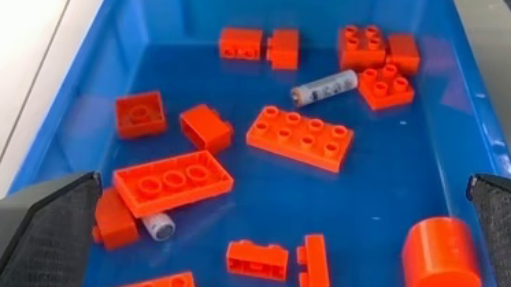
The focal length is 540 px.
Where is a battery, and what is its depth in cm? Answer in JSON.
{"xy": [340, 82], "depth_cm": 35.7}
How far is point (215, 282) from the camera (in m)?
0.27
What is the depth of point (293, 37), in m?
0.39
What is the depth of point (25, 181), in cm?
24.7
